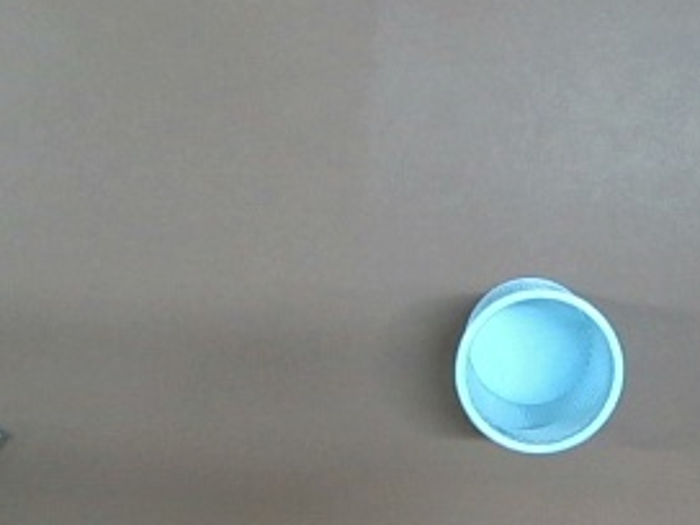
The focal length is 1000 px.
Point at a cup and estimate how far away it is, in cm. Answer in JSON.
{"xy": [539, 356], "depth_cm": 62.1}
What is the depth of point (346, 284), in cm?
62.3
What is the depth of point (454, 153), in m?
0.607
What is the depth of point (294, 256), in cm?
62.0
